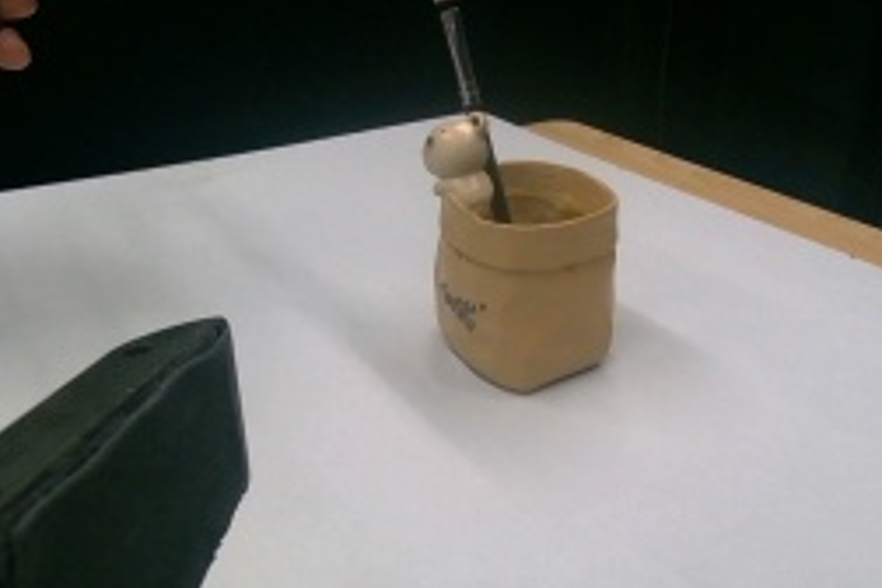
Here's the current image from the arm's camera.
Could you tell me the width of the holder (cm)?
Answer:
Close to 7.6 centimeters.
